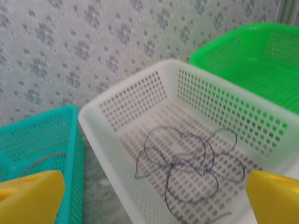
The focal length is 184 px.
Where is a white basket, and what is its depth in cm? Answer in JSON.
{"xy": [135, 100], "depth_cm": 44.4}
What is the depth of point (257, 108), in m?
0.30
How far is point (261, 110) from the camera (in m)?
0.29
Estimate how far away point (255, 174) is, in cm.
8.6
